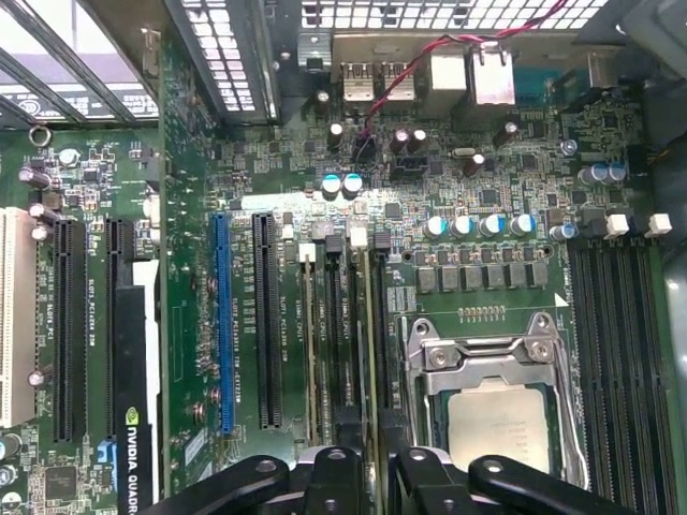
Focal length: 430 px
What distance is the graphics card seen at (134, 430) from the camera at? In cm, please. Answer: 11.2
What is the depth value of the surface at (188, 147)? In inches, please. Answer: 5.5
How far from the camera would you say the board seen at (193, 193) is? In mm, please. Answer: 143
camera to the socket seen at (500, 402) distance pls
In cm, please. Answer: 18.2
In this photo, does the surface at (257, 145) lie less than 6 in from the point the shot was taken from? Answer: No.
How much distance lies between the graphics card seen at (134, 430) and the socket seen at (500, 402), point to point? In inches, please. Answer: 5.6
